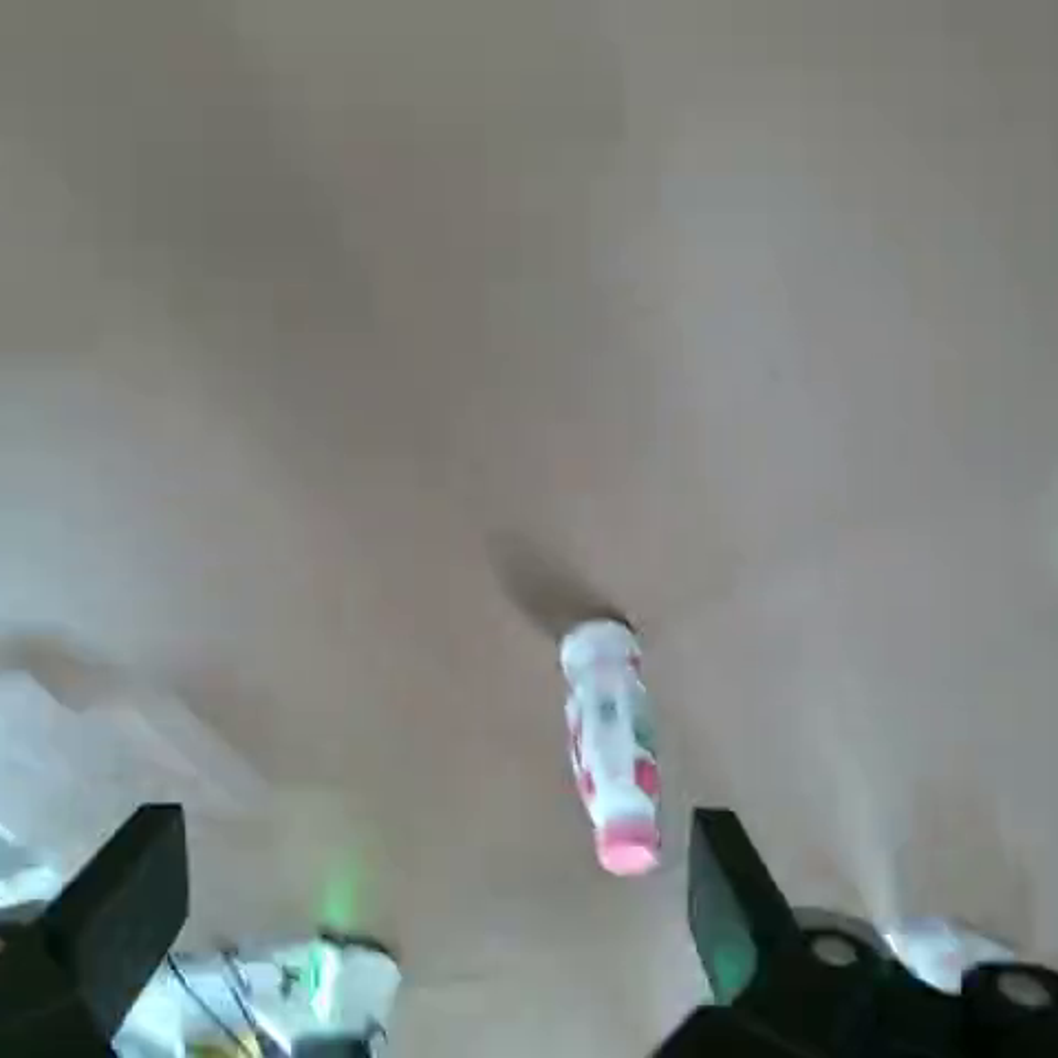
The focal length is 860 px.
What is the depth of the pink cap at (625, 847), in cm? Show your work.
Actual size ≈ 4.2 cm
Edges: (596, 847), (657, 847)
Size in pixels = 657 - 596 = 61 px
Depth = focal length · actual size / size in pixels = 860 · 4.2 / 61 = 59.2 cm
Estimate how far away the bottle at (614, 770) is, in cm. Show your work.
Actual size ≈ 20.3 cm
Edges: (596, 620), (628, 874)
Size in pixels = √((628 - 596)² + (874 - 620)²) = 256 px
Depth = focal length · actual size / size in pixels = 860 · 20.3 / 256 = 68.2 cm
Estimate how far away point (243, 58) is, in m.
0.44
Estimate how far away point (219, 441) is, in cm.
60.0
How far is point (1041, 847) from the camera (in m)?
1.01
